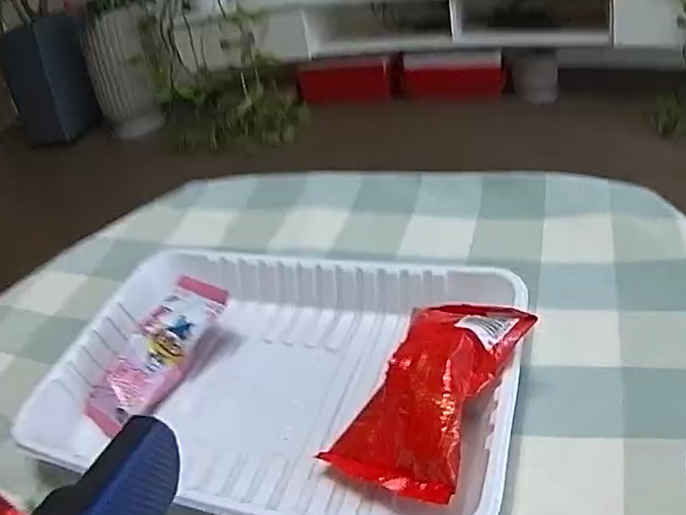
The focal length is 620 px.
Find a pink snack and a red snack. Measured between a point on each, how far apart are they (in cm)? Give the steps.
Pink snack: pixel (151, 364), depth ≈ 34.2 cm
Red snack: pixel (404, 442), depth ≈ 27.9 cm
Offset in the image plane ≈ 15.8 cm
Depth offset = 34.2 − 27.9 = 6.3 cm
Straight-line distance = √(offset in the image plane² + depth offset²) = √(15.8² + 6.3²) = 17.0 cm
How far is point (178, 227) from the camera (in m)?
0.53
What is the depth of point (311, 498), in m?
0.28
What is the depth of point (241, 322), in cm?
40.6
